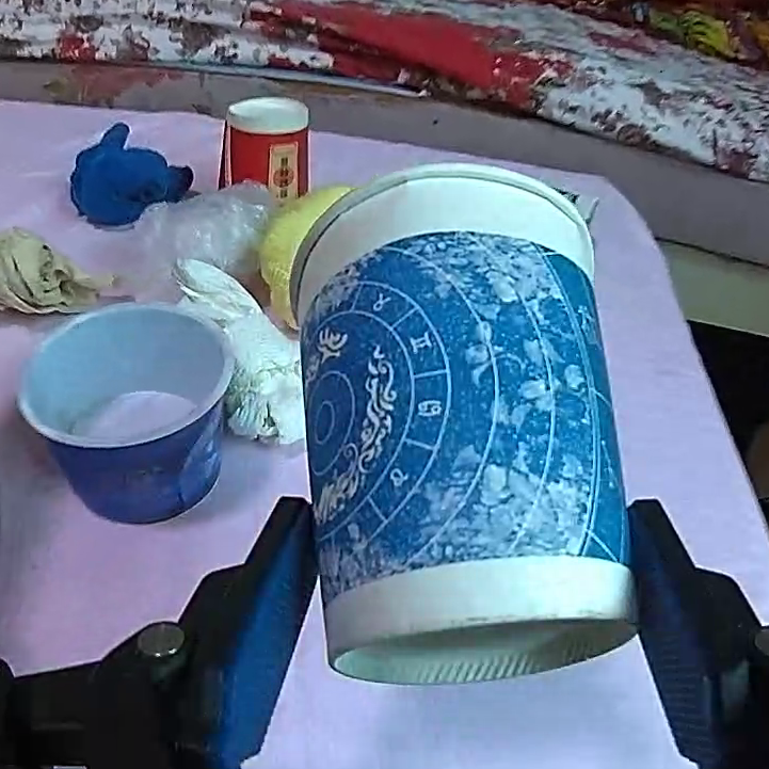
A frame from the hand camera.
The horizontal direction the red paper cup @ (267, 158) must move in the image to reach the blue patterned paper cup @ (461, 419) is right.
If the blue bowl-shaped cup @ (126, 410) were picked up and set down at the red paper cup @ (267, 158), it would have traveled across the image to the right.
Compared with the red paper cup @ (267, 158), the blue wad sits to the left in the photo.
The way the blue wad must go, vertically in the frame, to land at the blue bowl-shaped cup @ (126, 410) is down.
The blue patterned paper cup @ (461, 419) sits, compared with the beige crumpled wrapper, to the right in the photo.
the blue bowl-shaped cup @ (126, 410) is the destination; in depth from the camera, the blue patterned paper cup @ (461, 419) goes farther
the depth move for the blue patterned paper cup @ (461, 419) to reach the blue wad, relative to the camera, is farther
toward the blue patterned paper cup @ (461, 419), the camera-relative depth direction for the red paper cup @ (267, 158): closer
